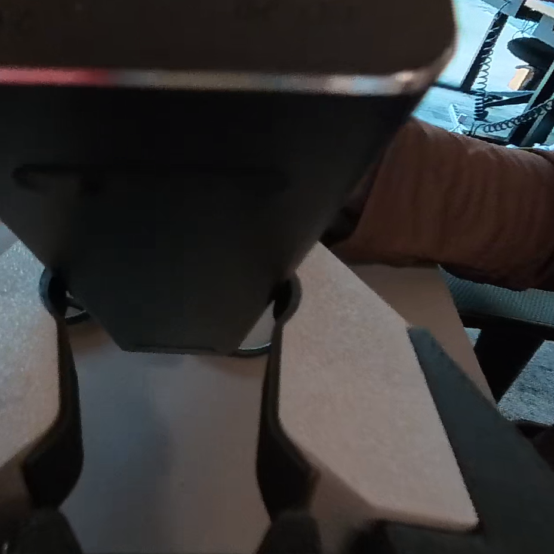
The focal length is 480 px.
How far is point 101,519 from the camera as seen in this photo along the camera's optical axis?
16.7cm

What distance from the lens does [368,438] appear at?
0.076m

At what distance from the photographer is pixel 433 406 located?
83 millimetres

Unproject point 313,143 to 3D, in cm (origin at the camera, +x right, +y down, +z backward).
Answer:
(0.3, -1.3, -4.9)

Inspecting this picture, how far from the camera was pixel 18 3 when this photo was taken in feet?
0.121

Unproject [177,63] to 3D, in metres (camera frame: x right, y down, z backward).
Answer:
(-0.008, -0.018, -0.039)

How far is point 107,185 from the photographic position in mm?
54

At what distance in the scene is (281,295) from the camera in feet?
0.351

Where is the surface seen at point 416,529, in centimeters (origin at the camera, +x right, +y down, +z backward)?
(1.6, 3.1, -6.6)

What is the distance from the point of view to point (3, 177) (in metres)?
0.051

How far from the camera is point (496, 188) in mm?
378

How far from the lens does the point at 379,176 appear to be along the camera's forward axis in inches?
13.19
